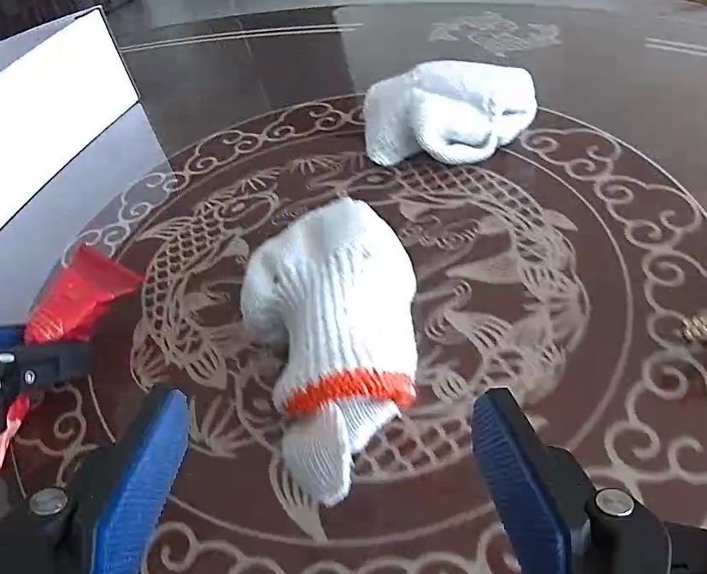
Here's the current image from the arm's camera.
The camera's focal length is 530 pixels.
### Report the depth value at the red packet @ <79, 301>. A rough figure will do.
21 cm.

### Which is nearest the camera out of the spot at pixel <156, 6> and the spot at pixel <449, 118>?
The spot at pixel <449, 118>.

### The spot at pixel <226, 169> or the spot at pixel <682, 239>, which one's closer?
The spot at pixel <682, 239>.

